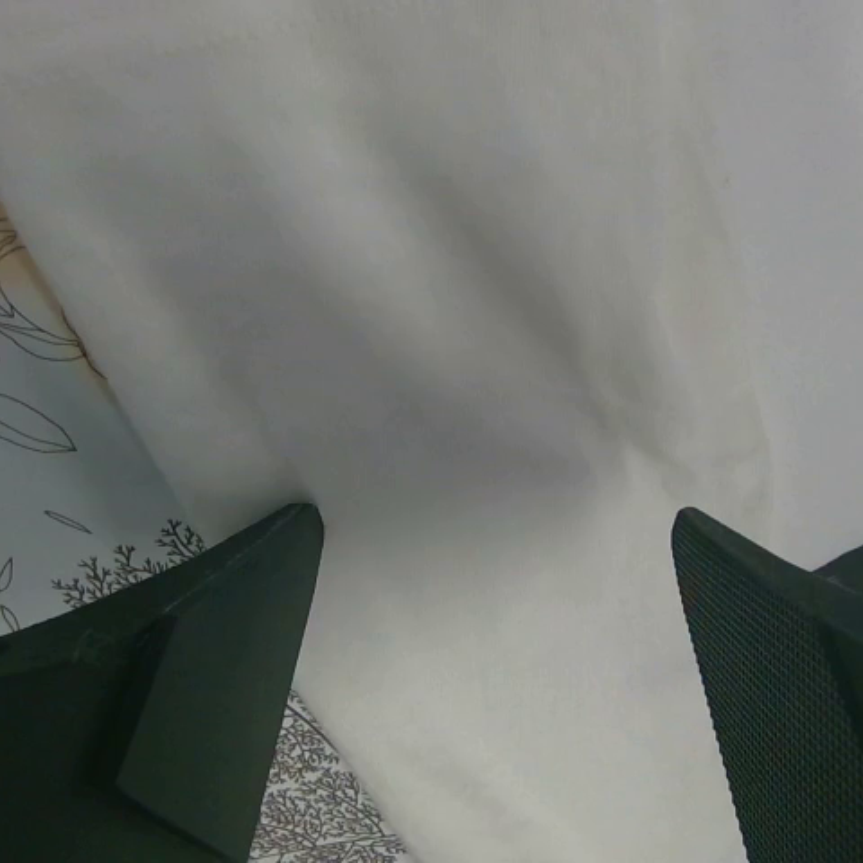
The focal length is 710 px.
Input: How close are the fingertips to the cloth at pixel (389, 265), distance-wise?
Output: 5.6 centimetres
